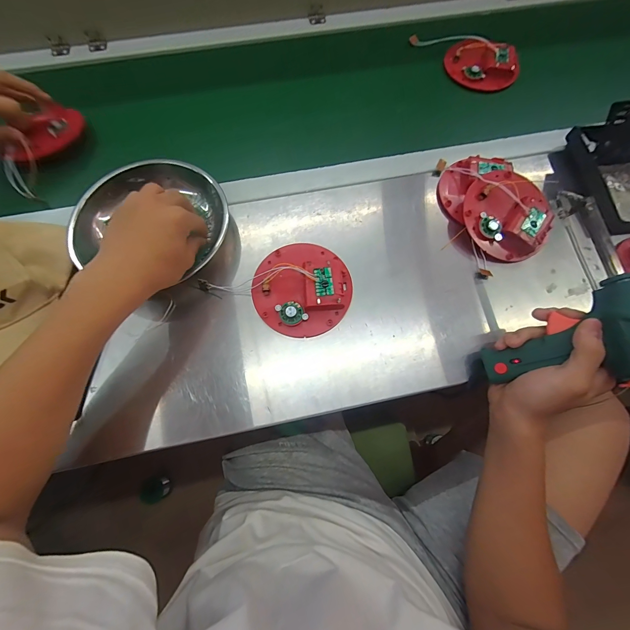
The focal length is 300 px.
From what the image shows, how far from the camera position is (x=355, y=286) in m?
0.39

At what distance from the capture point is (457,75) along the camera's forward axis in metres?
0.50

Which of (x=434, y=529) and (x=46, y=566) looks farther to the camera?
(x=434, y=529)

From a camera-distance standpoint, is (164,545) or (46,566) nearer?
(46,566)

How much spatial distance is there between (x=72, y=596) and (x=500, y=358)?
400 millimetres

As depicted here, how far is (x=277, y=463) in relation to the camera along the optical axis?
0.44 metres

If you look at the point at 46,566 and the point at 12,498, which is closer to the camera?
the point at 46,566

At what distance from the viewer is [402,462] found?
0.57 m

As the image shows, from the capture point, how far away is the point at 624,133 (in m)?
0.42

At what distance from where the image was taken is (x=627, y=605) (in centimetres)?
101.2

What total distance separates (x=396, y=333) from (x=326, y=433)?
0.21m

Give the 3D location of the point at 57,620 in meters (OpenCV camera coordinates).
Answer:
(-0.145, 0.173, 0.172)

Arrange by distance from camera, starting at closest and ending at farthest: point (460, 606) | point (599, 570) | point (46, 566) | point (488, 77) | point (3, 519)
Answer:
point (46, 566) < point (3, 519) < point (460, 606) < point (488, 77) < point (599, 570)

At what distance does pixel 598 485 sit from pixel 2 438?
66.4 centimetres

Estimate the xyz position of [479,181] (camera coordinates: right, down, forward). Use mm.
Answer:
(217, -176, 402)

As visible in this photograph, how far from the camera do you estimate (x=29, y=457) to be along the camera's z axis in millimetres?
261

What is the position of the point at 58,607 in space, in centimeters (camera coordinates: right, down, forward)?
(-15.1, 17.2, 18.0)

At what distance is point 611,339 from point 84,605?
17.55 inches

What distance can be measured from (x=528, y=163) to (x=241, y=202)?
16.86 inches

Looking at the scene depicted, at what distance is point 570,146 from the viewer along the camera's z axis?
1.473 feet

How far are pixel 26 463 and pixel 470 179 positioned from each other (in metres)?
0.58

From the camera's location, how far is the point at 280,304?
37.2 centimetres

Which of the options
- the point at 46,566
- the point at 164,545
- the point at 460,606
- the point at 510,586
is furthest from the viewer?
the point at 164,545
